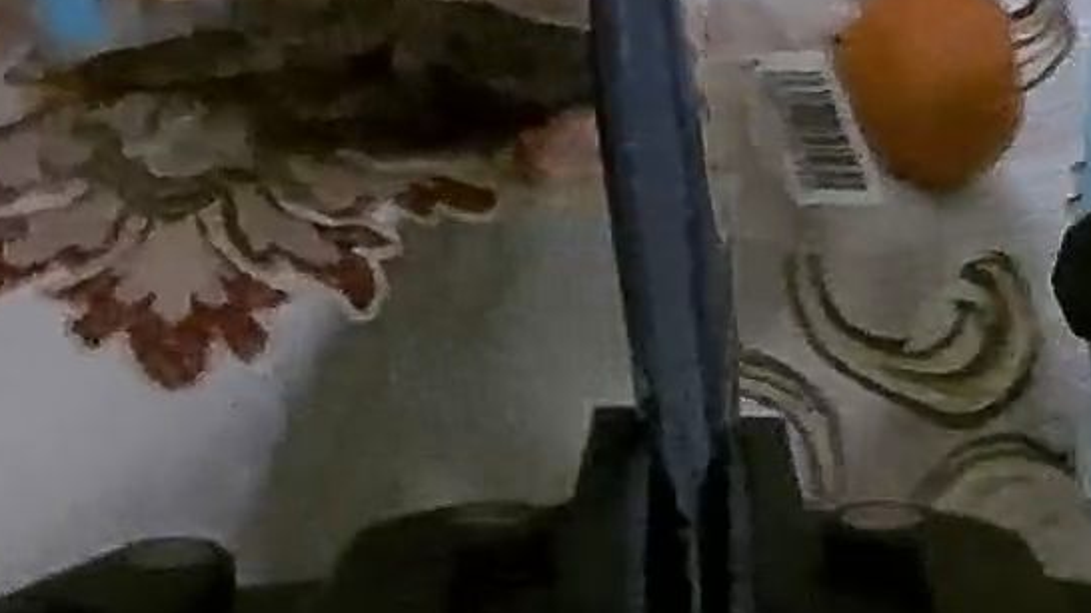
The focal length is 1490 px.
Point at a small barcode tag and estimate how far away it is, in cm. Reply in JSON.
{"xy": [814, 126], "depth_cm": 24.7}
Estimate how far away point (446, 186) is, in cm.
20.1
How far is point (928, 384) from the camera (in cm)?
22.7
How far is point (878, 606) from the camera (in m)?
0.09
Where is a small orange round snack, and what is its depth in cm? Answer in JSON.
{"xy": [926, 64], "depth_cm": 24.9}
